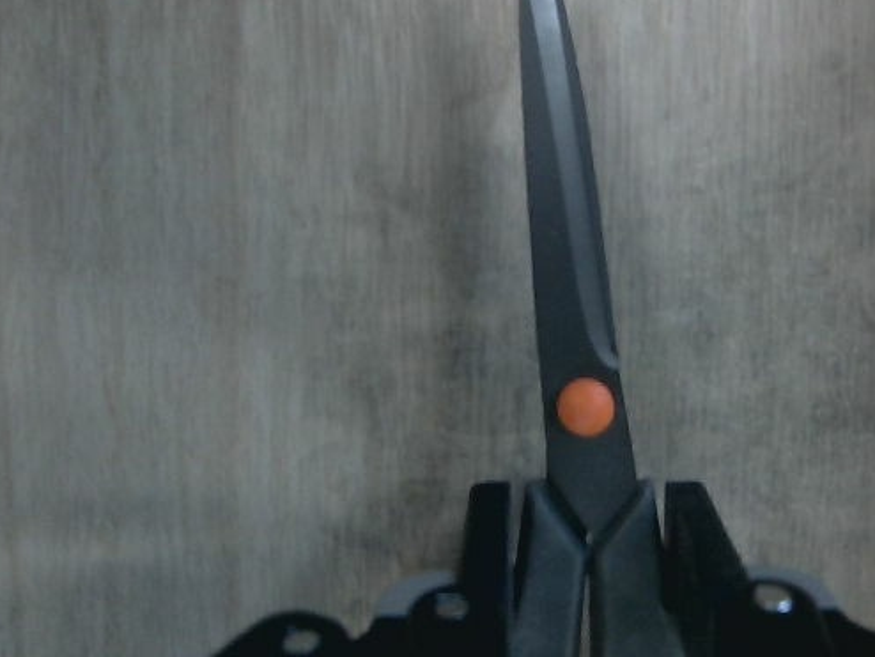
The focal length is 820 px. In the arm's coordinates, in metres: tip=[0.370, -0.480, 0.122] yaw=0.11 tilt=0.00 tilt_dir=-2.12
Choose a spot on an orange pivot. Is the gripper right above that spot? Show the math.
Orange pivot: pixel (587, 408)
Going straight down, the gripper lands at: (587, 531)
Error right in the image: about 0.000 m
Error up in the image: about 0.030 m
Image right, in the arm's axes = (cos(yaw), sin(yaw)) = (cos(0.11), sin(0.11)) = (0.994, 0.110)
Image up, in the arm's axes = (-sin(yaw), cos(yaw)) = (-0.110, 0.994)
Move = error right * image right + error up * image up = 0.000 * (0.994, 0.110) + 0.030 * (-0.110, 0.994) = (-0.003, 0.030) m
New position = tip + move = (0.370, -0.480) + (-0.003, 0.030) = (0.367, -0.450) m
Distance to move = sqrt((-0.003)^2 + 0.030^2) = 0.030 m
Lined up (within 0.02 m)? 0.030 >= 0.02, so no
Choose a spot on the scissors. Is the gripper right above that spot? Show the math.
Scissors: pixel (611, 581)
Going straight down, the gripper lands at: (587, 531)
Error right in the image: about 0.003 m
Error up in the image: about 0.003 m
Image right, in the arm's axes = (cos(yaw), sin(yaw)) = (cos(0.11), sin(0.11)) = (0.994, 0.110)
Image up, in the arm's axes = (-sin(yaw), cos(yaw)) = (-0.110, 0.994)
Move = error right * image right + error up * image up = 0.003 * (0.994, 0.110) + 0.003 * (-0.110, 0.994) = (0.003, 0.003) m
New position = tip + move = (0.370, -0.480) + (0.003, 0.003) = (0.373, -0.477) m
Distance to move = sqrt(0.003^2 + 0.003^2) = 0.004 m
Lined up (within 0.02 m)? 0.004 < 0.02, so yes
